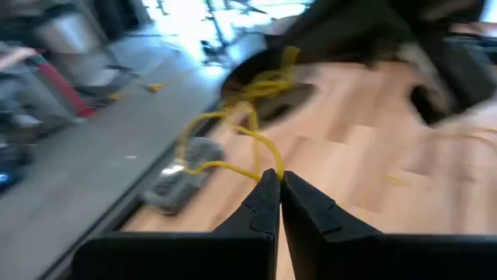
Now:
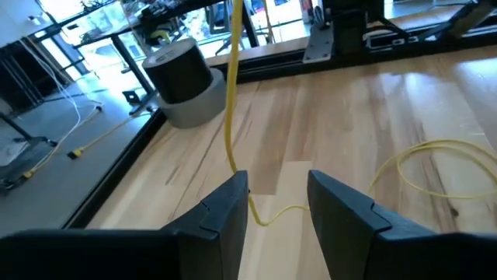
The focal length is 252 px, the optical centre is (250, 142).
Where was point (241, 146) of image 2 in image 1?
[322, 107]
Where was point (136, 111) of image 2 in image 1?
[210, 61]
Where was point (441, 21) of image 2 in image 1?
out of view
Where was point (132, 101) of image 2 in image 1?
[208, 51]
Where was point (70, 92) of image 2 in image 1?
[150, 32]
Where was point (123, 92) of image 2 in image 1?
[201, 41]
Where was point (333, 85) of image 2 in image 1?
[407, 76]
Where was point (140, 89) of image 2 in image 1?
[216, 40]
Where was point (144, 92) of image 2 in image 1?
[219, 44]
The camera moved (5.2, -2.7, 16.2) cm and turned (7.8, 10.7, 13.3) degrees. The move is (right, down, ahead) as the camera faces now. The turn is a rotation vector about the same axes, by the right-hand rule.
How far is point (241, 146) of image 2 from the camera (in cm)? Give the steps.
Match in image 1: (322, 107)
Lens distortion: small
With the camera's turn undone = (322, 107) rotated by (-7.8, -10.7, -13.3) degrees = (267, 132)
Parallax in x = 267 - 241 = 26 px
Pixels from centre = 267 - 250 = 17 px
Depth = (focal length * move right - pixels from centre * move ahead) / parallax = (252 * 5.2 - 17 * 16.2) / 26 = (1310.4 - 275.4) / 26 = 1035 / 26 = 39.8 cm
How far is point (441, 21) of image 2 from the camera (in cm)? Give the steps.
Match in image 1: out of view, so can't triangulate
Estimated depth ≈ 45.1 cm
